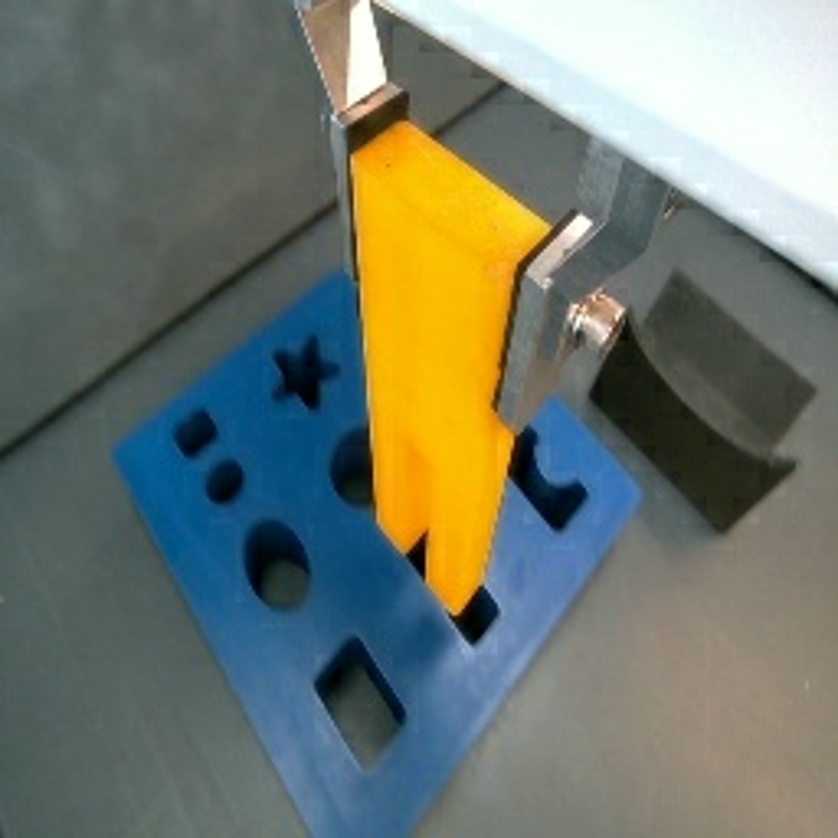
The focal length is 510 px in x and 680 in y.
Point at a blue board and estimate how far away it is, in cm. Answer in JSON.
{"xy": [243, 486], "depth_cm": 29.6}
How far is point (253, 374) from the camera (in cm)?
32.7
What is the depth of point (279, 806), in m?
0.275
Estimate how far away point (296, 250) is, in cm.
43.8
